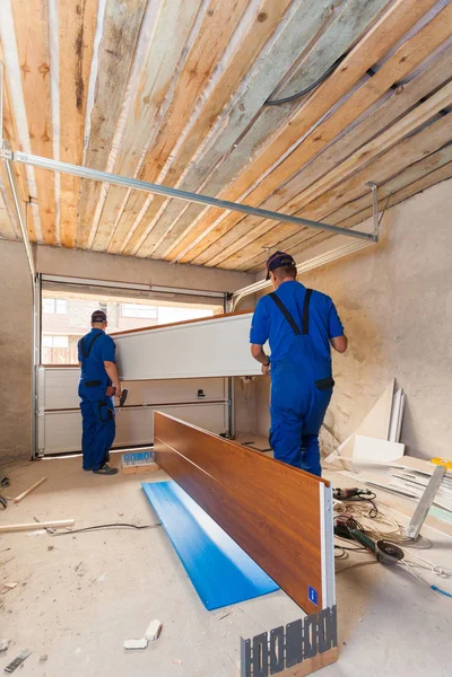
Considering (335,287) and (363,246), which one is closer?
(363,246)

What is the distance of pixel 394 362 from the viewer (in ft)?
11.3

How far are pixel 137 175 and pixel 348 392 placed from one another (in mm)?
3116

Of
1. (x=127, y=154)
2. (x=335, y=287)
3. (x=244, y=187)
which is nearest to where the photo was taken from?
(x=127, y=154)

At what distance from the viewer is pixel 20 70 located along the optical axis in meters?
1.83

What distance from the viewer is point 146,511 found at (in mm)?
2660

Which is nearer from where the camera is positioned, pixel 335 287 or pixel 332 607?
pixel 332 607

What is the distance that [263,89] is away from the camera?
1.93 meters

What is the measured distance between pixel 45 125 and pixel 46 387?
321cm

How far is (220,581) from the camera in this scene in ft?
5.66

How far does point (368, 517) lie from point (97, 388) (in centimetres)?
272

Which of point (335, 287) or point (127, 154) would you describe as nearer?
point (127, 154)

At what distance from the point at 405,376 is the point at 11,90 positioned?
368cm

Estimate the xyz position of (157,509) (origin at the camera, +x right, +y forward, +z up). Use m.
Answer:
(-0.50, 2.55, -1.25)

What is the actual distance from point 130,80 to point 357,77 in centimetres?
123

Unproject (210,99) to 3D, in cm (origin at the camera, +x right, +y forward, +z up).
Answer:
(-9, 201, 138)

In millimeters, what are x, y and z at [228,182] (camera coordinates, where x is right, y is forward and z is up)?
(24, 2963, 1332)

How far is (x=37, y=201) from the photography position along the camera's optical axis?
11.1ft

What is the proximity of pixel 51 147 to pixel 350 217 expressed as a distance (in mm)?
2887

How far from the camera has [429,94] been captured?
2.02m

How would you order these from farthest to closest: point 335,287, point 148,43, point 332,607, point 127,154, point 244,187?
point 335,287, point 244,187, point 127,154, point 148,43, point 332,607

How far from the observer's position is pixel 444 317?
9.87 ft

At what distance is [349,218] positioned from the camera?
378 centimetres
